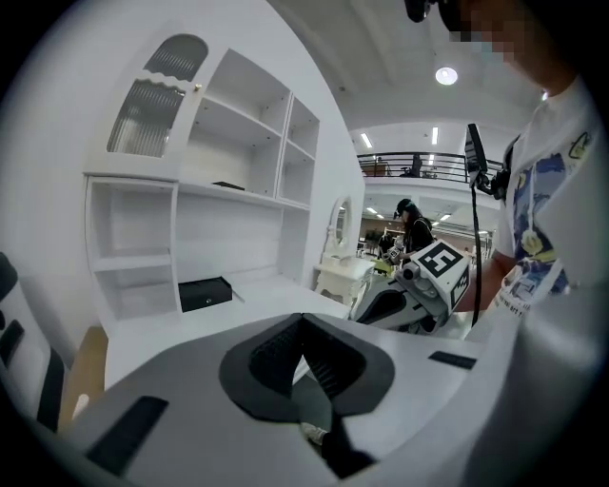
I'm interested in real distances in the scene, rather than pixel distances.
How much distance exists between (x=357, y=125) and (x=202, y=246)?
16.786 feet

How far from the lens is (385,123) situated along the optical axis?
3139mm

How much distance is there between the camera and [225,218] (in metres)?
0.686

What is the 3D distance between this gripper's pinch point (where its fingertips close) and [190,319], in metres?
0.581

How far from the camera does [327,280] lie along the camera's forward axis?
1303 mm

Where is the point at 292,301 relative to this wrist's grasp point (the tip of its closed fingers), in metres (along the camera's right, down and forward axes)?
(-0.068, 0.242, 0.581)

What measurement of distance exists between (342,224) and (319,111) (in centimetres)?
133.1

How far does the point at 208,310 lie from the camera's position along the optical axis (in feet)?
1.628

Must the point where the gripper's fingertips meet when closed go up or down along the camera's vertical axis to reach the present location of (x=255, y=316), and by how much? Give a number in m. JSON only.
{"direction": "down", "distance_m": 0.247}

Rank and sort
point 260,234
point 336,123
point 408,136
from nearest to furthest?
point 260,234 < point 336,123 < point 408,136

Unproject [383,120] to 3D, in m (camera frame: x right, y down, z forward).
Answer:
(2.307, -3.561, 3.103)

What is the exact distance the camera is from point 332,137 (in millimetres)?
1307

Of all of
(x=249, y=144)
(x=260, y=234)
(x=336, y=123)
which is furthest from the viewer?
(x=336, y=123)

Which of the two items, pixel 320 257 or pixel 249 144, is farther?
pixel 320 257

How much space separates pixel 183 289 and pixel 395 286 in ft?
2.401

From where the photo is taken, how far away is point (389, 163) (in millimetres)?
3815

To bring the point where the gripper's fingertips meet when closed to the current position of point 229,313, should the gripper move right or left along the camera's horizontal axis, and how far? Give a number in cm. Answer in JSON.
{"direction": "left", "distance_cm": 31.3}

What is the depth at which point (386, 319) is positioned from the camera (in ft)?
0.522

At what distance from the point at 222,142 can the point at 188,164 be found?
0.201 metres

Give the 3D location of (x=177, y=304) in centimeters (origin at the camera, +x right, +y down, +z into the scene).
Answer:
(-42.7, 21.1, 36.7)

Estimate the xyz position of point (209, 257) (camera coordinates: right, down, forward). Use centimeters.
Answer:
(-47.8, 7.5, 64.8)

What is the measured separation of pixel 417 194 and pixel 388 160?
1529mm

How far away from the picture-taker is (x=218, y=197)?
62.3 centimetres

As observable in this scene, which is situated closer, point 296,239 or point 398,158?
point 296,239

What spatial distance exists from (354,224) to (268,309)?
1842 millimetres

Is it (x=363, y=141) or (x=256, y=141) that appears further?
(x=363, y=141)

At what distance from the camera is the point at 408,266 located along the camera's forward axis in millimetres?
181
